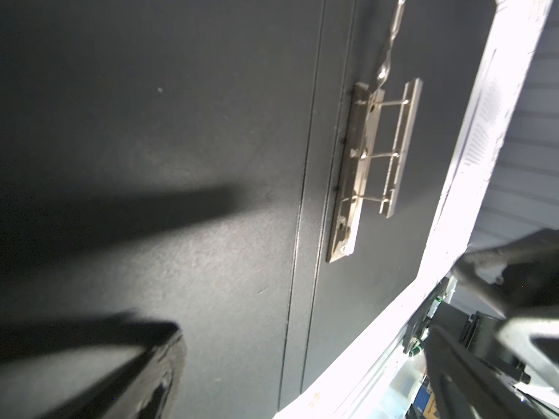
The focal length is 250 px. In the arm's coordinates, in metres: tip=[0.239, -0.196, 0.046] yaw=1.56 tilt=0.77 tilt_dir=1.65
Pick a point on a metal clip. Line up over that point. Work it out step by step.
Metal clip: pixel (367, 99)
Spot straight below the gripper: (252, 295)
Offset right in the picture ~ 0.075 m
Offset up in the picture ~ 0.080 m
Picture right, in the arm's axes = (cos(yaw), sin(yaw)) = (cos(1.56), sin(1.56)) = (0.011, 1.000)
Picture up, in the arm's axes = (-sin(yaw), cos(yaw)) = (-1.000, 0.011)
Move = offset right * picture right + offset up * picture up = 0.075 * (0.011, 1.000) + 0.080 * (-1.000, 0.011) = (-0.079, 0.076) m
Target = tip + move = (0.239, -0.196) + (-0.079, 0.076) = (0.160, -0.120) m
Length of the move = sqrt((-0.079)**2 + 0.076**2) = 0.110 m
Lined up already (within 0.02 m)? 0.110 >= 0.02, so no
